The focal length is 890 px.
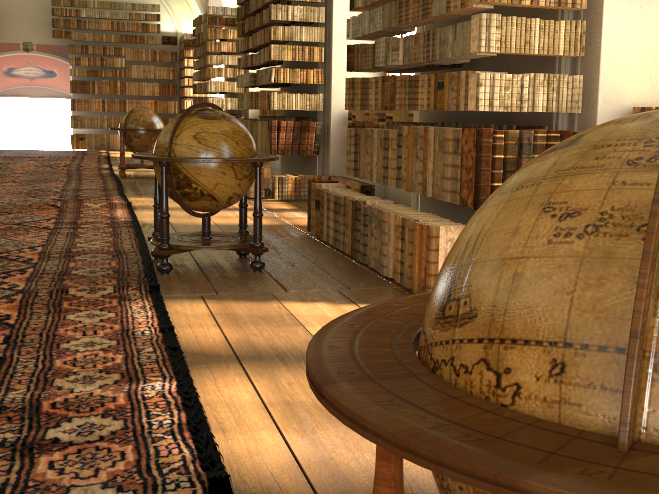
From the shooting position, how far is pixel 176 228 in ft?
34.2

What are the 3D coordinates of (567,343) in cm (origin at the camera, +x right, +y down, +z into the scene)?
(30, 12, 112)

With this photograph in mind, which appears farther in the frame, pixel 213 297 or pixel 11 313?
pixel 213 297

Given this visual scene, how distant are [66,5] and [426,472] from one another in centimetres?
2817

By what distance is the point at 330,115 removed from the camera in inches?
556

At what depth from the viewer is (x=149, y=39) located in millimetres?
29559

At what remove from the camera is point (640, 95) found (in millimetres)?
6622

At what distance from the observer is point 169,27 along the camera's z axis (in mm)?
30466

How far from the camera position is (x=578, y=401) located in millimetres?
1100

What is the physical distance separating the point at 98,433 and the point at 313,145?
35.0 ft

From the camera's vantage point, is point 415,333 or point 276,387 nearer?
point 415,333

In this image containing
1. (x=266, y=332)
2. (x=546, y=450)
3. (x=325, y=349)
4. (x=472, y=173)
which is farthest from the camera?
(x=472, y=173)

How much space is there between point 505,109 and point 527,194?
17.2 feet

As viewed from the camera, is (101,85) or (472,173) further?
(101,85)

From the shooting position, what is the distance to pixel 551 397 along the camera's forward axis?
1126 millimetres

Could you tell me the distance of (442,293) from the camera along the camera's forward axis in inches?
54.5

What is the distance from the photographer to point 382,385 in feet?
4.12

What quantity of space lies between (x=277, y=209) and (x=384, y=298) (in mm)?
6235

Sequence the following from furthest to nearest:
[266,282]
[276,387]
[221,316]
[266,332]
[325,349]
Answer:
[266,282] > [221,316] > [266,332] > [276,387] > [325,349]

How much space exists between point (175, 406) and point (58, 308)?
7.48 ft

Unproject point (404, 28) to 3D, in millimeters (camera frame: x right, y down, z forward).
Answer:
(707, -2060, 8305)

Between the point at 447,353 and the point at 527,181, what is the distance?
0.29 m

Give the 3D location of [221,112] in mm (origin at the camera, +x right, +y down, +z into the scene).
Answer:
(-931, -1163, 7705)
